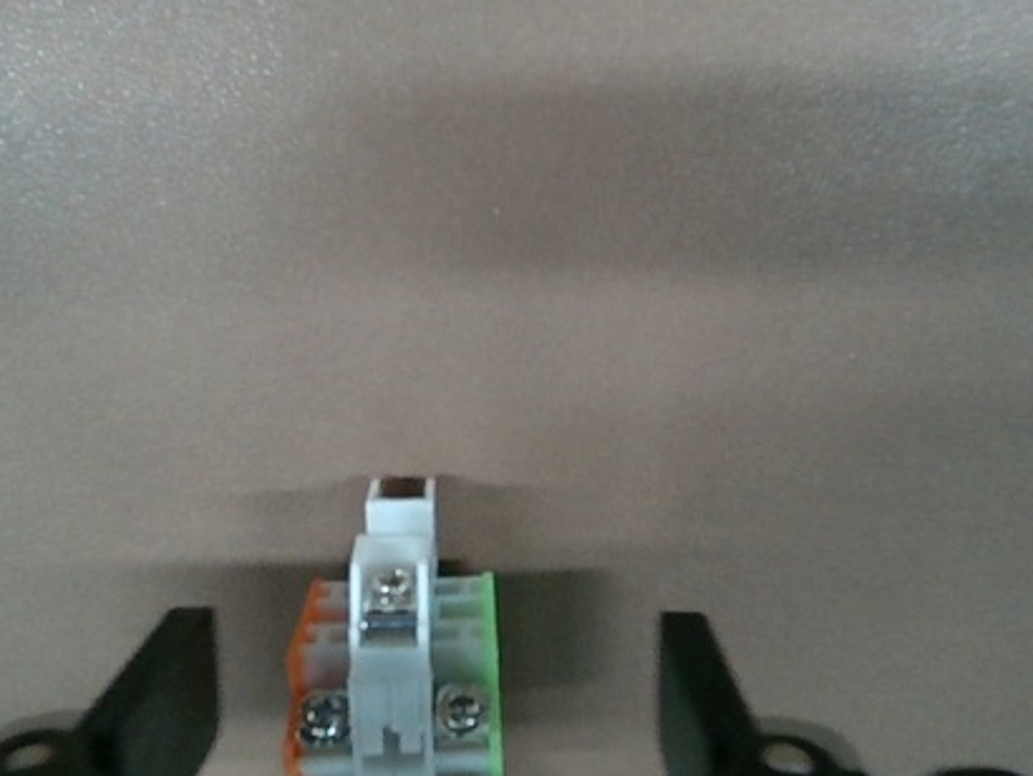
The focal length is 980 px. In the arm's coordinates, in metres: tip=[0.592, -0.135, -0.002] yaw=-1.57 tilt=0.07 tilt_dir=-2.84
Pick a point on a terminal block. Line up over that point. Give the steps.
Terminal block: at (391, 747)
Where the gripper would land: (435, 685)
Gap right in the picture ≈ -0.004 m
Gap up in the picture ≈ 0.009 m (measured parallel to the ground, though from here the point appears below the landing spot)
Picture right, in the arm's axes = (cos(yaw), sin(yaw)) = (cos(-1.57), sin(-1.57)) = (0.001, -1.000)
Picture up, in the arm's axes = (-sin(yaw), cos(yaw)) = (1.000, 0.001)
Move = gap right · picture right + gap up · picture up = -0.004 · (0.001, -1.000) + 0.009 · (1.000, 0.001) = (0.009, 0.004) m
Goal = tip + move = (0.592, -0.135) + (0.009, 0.004) = (0.601, -0.131) m
Length of the move = √(0.009² + 0.004²) = 0.010 m
Lined up before the move (within 0.02 m)? 0.010 < 0.02, so yes
